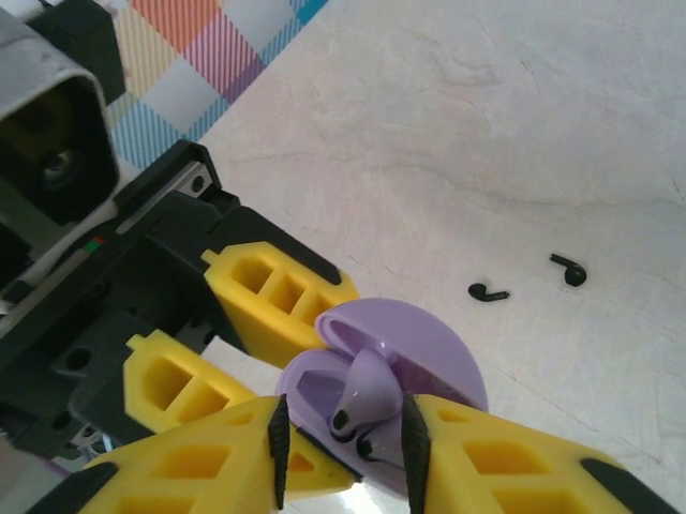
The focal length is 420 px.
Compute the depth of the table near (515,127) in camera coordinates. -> 402 millimeters
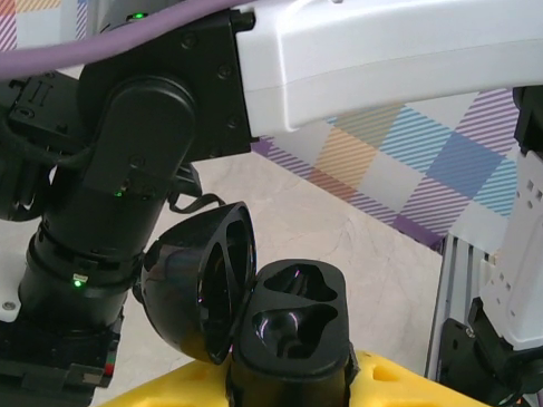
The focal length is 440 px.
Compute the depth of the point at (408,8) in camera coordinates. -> 174 millimeters
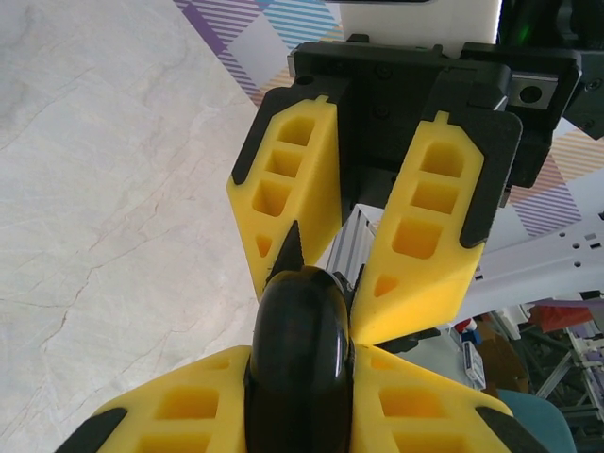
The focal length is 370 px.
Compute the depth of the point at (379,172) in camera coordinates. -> 153 millimeters
